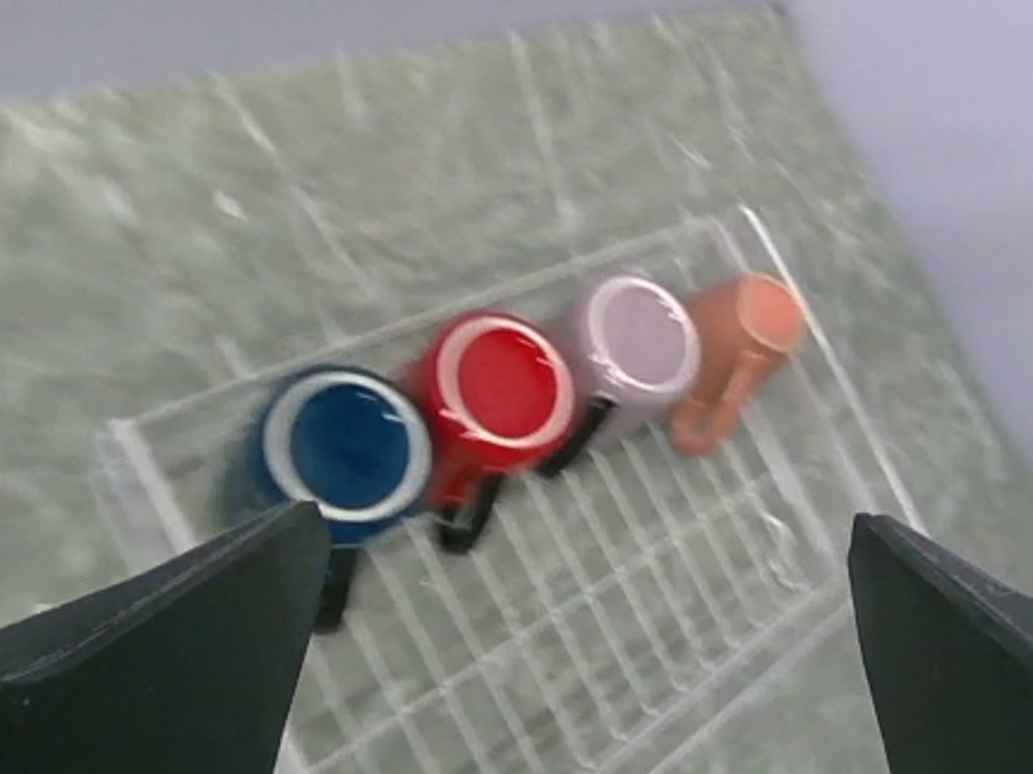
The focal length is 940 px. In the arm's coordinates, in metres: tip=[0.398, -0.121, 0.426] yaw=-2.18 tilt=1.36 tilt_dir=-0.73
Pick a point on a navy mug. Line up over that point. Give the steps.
Navy mug: at (341, 442)
Where the gripper would land: (214, 749)
Error right in the picture ≈ 0.014 m
Error up in the picture ≈ 0.123 m
Picture right, in the arm's axes = (cos(yaw), sin(yaw)) = (cos(-2.18), sin(-2.18)) = (-0.572, -0.820)
Picture up, in the arm's axes = (-sin(yaw), cos(yaw)) = (0.820, -0.572)
Move = error right × picture right + error up × picture up = 0.014 × (-0.572, -0.820) + 0.123 × (0.820, -0.572) = (0.093, -0.082) m
New position = tip + move = (0.398, -0.121) + (0.093, -0.082) = (0.491, -0.203) m
Length of the move = √(0.093² + (-0.082)²) = 0.124 m
Already lined up (within 0.02 m)? 0.124 ≥ 0.02, so no
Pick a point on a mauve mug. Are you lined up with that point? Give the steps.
Mauve mug: at (629, 339)
Where the gripper would land: (214, 749)
Error right in the picture ≈ 0.161 m
Error up in the picture ≈ 0.218 m
Picture right, in the arm's axes = (cos(yaw), sin(yaw)) = (cos(-2.18), sin(-2.18)) = (-0.572, -0.820)
Picture up, in the arm's axes = (-sin(yaw), cos(yaw)) = (0.820, -0.572)
Move = error right × picture right + error up × picture up = 0.161 × (-0.572, -0.820) + 0.218 × (0.820, -0.572) = (0.087, -0.257) m
New position = tip + move = (0.398, -0.121) + (0.087, -0.257) = (0.485, -0.378) m
Length of the move = √(0.087² + (-0.257)²) = 0.271 m
Lined up (within 0.02 m)? 0.271 ≥ 0.02, so no
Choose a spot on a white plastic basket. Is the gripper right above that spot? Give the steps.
White plastic basket: at (506, 688)
Where the gripper would land: (214, 749)
Error right in the picture ≈ 0.159 m
Error up in the picture ≈ 0.046 m
Picture right, in the arm's axes = (cos(yaw), sin(yaw)) = (cos(-2.18), sin(-2.18)) = (-0.572, -0.820)
Picture up, in the arm's axes = (-sin(yaw), cos(yaw)) = (0.820, -0.572)
Move = error right × picture right + error up × picture up = 0.159 × (-0.572, -0.820) + 0.046 × (0.820, -0.572) = (-0.053, -0.157) m
New position = tip + move = (0.398, -0.121) + (-0.053, -0.157) = (0.345, -0.278) m
Length of the move = √((-0.053)² + (-0.157)²) = 0.166 m
Lined up (within 0.02 m)? 0.166 ≥ 0.02, so no
